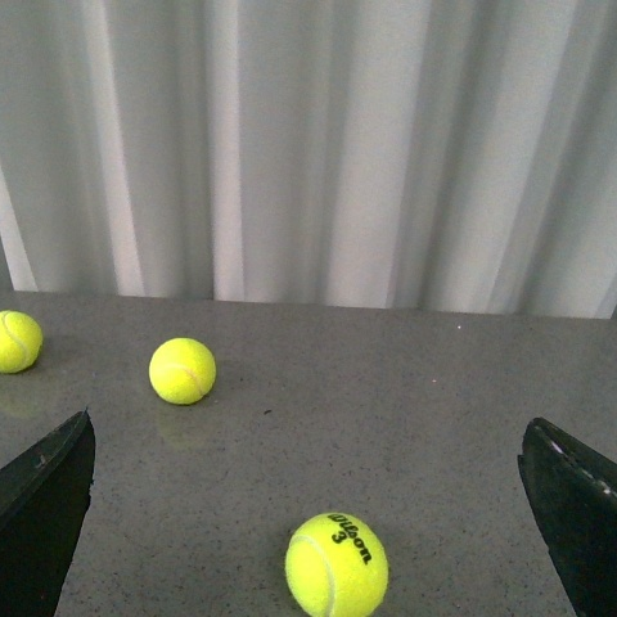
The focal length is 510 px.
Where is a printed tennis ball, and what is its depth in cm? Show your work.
Position in the image: (336, 555)
Endpoints: (286, 564), (387, 564)
Size in pixels = 387 - 286 = 101 px
Physical size ≈ 6.4 cm
Distance = focal length * physical size / size in pixels = 510 * 6.4 / 101 = 32.3 cm
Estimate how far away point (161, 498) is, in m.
0.427
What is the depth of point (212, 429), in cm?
50.0
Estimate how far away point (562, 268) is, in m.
0.696
